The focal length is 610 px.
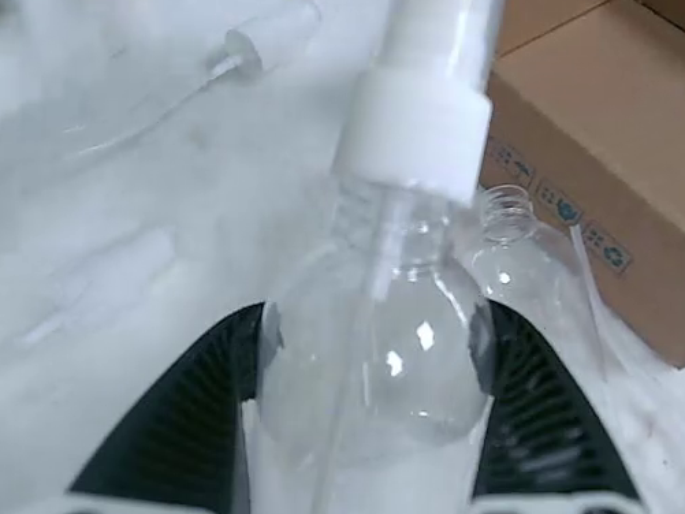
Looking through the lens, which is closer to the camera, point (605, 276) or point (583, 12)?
point (605, 276)

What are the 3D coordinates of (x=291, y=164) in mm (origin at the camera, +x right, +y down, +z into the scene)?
(-22, -40, 267)

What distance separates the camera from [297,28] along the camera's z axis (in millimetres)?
312

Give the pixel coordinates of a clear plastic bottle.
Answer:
[369,418]

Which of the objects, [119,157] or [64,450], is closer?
[64,450]

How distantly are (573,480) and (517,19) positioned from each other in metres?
0.261

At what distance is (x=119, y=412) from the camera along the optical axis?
204 millimetres

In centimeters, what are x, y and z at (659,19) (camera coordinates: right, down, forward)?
(17.4, -13.0, 32.8)

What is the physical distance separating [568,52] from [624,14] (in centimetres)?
5.0

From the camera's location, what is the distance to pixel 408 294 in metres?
0.110

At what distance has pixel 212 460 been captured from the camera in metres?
0.093

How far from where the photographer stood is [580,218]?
0.216 metres

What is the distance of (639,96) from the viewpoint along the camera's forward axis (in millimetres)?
296

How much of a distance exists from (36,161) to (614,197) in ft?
0.734

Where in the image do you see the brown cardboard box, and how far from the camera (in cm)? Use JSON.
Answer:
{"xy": [643, 157], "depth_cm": 27.5}

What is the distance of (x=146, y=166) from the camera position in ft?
0.859

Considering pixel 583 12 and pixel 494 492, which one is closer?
pixel 494 492

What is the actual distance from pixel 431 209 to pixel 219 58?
23.1 cm

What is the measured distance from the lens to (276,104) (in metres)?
0.286
